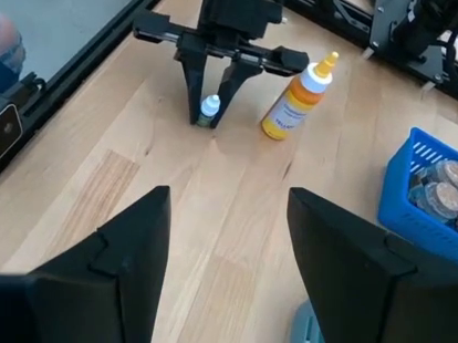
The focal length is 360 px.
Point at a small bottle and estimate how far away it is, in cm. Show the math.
Location: (303, 94)
Endpoints: (290, 83), (314, 104)
Apparent span = √((314 - 290)² + (104 - 83)²) = 32 px
Physical span ≈ 3.1 cm
Depth = focal length · physical span / apparent span = 360 · 3.1 / 32 = 34.9 cm
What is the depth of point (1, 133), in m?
0.28
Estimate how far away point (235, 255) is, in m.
0.32
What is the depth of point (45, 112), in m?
0.34
